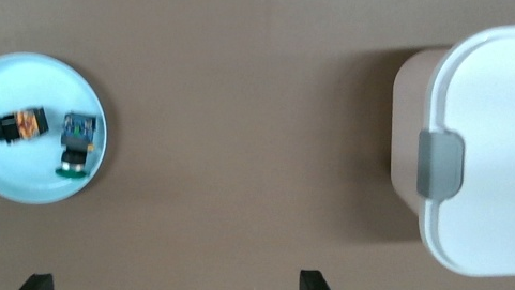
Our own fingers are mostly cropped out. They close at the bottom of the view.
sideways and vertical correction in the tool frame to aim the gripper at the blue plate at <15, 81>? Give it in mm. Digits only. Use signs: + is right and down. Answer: (-224, -83)
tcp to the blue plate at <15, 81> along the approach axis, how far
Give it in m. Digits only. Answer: 0.351
